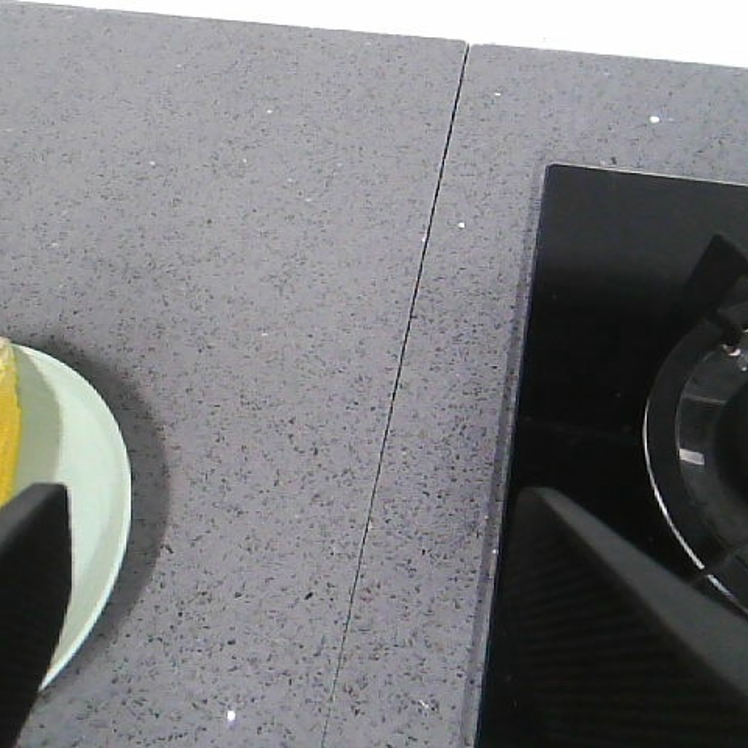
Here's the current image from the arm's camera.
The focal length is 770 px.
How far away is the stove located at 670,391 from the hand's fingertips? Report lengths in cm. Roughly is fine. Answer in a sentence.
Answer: The distance from the fingertips to the stove located at 670,391 is 31 centimeters.
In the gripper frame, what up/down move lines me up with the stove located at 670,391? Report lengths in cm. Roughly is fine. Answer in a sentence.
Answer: The gripper's vertical error to the stove located at 670,391, expressed in its own frame, is 8 centimeters down.
